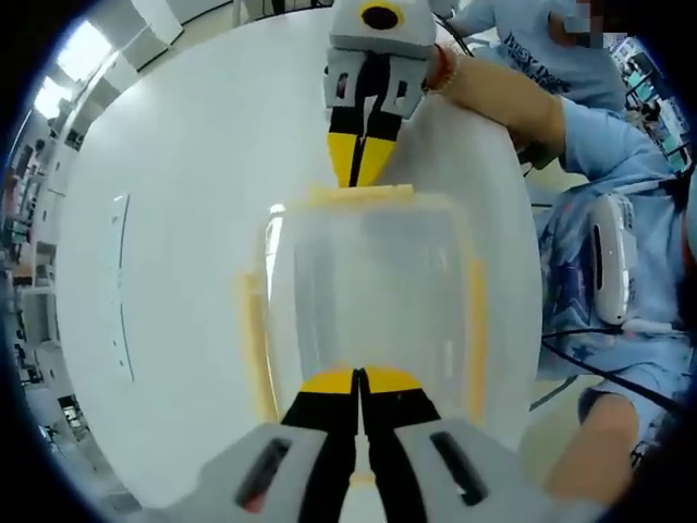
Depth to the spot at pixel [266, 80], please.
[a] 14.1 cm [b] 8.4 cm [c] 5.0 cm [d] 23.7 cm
d

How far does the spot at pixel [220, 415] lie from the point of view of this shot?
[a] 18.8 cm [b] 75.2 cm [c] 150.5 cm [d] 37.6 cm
a

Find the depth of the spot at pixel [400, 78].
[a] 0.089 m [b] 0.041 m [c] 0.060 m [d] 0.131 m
d

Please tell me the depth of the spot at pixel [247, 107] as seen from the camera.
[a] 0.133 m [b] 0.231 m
b

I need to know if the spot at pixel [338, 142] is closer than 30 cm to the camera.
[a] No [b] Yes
b

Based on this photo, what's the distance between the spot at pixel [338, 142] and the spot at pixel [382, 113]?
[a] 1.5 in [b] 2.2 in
a

